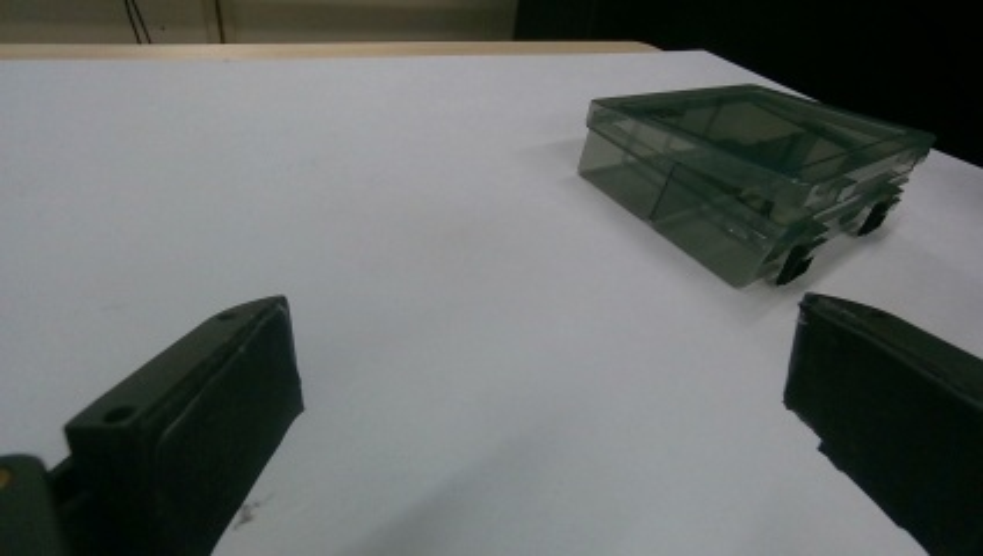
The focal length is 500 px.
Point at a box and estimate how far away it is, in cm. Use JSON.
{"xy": [756, 170], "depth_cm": 23.8}
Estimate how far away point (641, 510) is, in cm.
15.7
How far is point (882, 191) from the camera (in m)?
0.311
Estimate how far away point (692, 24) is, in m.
1.194
